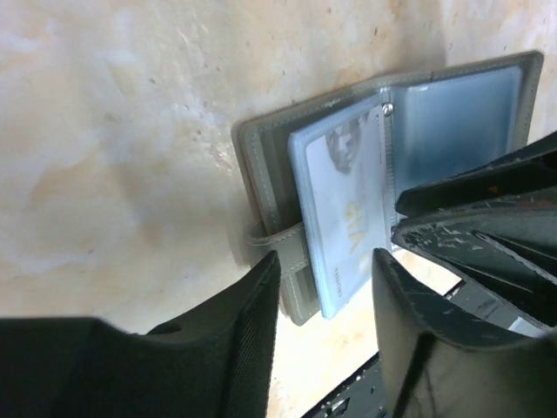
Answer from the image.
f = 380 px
The side-to-side move that centers the gripper on the grey card holder at <456, 108> is 6.1cm to the right.
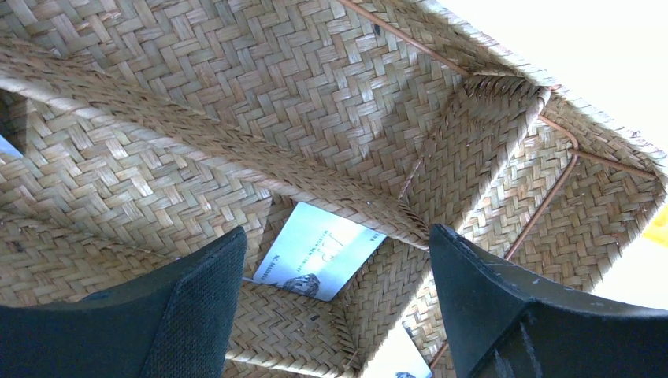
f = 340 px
The side-to-side move that centers the gripper on the wicker tray at <145, 172> is 10.1cm to the left.
